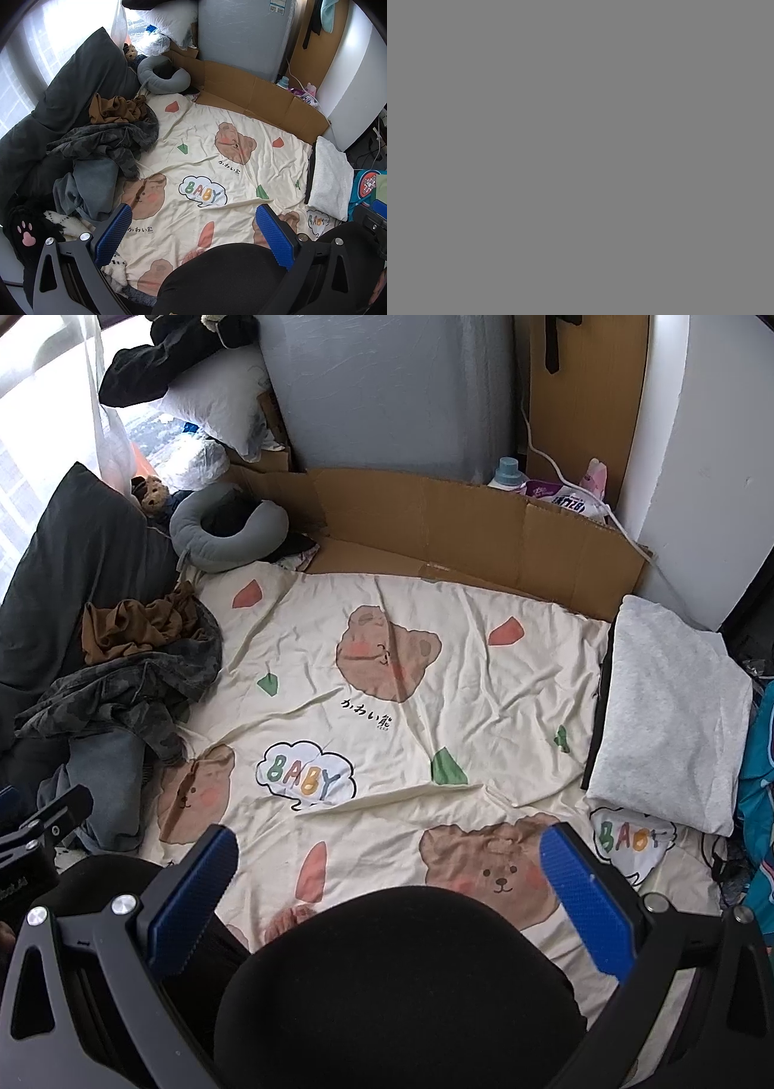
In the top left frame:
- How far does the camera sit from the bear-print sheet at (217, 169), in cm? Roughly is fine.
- Roughly 58 centimetres
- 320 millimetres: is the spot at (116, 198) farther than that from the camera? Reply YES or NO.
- YES
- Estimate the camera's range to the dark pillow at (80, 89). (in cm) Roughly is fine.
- Roughly 44 centimetres
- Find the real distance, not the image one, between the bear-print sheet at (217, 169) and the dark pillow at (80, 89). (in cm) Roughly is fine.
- Roughly 69 centimetres
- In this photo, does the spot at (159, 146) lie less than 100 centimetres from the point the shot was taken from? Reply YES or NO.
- YES
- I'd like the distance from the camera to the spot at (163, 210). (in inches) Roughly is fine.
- Roughly 20 inches
